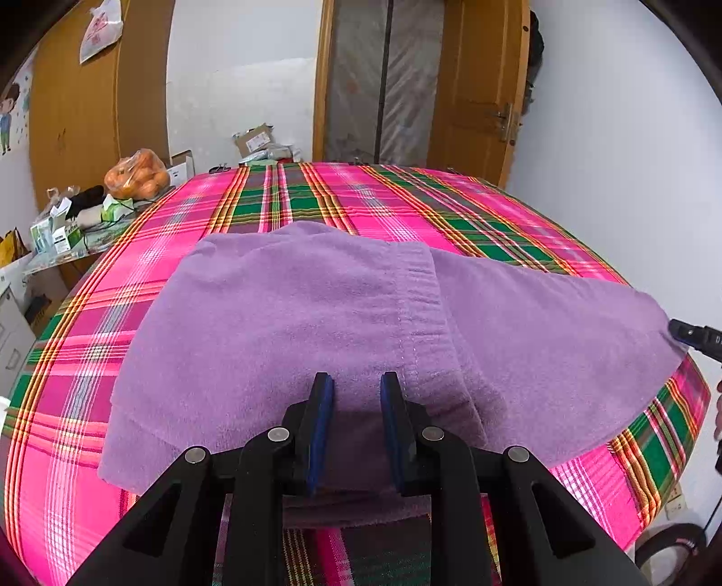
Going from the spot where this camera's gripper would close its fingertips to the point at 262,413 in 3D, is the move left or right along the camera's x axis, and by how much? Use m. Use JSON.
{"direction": "left", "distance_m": 0.041}

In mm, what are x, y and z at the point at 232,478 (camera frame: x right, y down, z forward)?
(-36, 48, 63)

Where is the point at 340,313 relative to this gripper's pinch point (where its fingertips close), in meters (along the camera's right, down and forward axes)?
(-0.010, -0.033, 0.023)

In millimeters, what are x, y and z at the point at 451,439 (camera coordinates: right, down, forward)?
(28, 40, 76)

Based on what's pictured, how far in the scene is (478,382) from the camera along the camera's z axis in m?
0.13

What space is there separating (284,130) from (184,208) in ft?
4.59

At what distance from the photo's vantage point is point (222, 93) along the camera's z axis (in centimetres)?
112.6

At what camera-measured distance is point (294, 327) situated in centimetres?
14.3

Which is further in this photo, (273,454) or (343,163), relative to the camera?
(343,163)

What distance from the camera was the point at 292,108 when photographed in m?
1.29

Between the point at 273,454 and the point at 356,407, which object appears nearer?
the point at 273,454

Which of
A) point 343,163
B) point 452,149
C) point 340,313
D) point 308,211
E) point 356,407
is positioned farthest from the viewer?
point 452,149

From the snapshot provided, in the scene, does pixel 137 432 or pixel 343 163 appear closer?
pixel 137 432

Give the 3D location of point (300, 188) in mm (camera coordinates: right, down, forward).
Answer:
(-93, -192, 404)

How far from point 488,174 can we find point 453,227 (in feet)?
3.32

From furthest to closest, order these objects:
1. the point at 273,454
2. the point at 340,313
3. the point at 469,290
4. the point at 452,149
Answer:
1. the point at 452,149
2. the point at 469,290
3. the point at 340,313
4. the point at 273,454

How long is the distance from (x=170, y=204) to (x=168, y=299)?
13.18 inches

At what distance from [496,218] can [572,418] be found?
35.5 cm

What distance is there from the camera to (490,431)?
0.385 feet

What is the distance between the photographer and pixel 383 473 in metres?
0.10

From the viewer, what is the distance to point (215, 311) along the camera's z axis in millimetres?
148

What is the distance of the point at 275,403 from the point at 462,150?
159.6cm

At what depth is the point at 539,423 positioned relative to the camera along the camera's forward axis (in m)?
0.12

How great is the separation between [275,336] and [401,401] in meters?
0.07

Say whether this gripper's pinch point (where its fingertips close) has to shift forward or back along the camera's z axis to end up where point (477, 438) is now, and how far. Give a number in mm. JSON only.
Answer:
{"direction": "back", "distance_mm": 19}

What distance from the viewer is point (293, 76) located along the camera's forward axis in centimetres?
115.6

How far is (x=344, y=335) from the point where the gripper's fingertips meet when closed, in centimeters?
2.6
